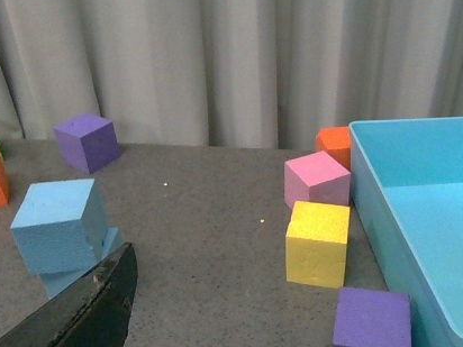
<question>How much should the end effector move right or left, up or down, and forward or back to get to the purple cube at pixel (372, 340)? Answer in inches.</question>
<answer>right by 2.6 inches, down by 8.7 inches, forward by 5.7 inches</answer>
